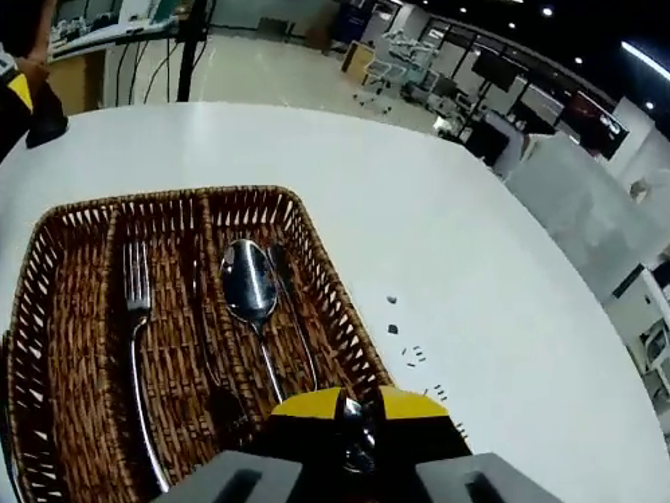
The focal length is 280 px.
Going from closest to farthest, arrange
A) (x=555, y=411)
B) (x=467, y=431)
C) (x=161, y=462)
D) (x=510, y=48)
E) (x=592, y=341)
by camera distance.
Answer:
1. (x=161, y=462)
2. (x=467, y=431)
3. (x=555, y=411)
4. (x=592, y=341)
5. (x=510, y=48)

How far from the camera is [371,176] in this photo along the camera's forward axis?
17.17 inches

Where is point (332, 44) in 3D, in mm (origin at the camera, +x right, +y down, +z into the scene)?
(-150, -4421, 4882)

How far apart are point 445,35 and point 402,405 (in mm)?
6659

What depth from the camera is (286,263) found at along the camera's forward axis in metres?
0.249

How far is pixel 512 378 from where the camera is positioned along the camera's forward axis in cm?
24.7

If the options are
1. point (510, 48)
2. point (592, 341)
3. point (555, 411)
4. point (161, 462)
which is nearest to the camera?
point (161, 462)

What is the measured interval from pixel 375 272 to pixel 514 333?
20.3cm

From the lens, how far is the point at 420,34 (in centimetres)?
465.9

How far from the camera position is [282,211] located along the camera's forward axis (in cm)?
26.2

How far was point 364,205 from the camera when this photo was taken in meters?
0.372

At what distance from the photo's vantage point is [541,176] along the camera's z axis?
2.106 feet

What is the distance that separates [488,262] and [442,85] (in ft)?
17.221

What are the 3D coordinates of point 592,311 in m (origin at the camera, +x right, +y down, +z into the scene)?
(0.567, 0.129, 0.422)

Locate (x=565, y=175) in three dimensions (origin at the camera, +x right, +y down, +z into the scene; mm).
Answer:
(643, -227, 581)

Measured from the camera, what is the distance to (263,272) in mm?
210

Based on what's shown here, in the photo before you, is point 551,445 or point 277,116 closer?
point 551,445

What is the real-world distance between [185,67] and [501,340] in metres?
0.878

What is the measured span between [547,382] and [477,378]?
133 mm

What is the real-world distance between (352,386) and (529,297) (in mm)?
338

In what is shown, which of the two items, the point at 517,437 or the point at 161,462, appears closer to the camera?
the point at 161,462

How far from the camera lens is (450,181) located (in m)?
0.541

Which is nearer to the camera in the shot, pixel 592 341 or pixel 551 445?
pixel 551 445
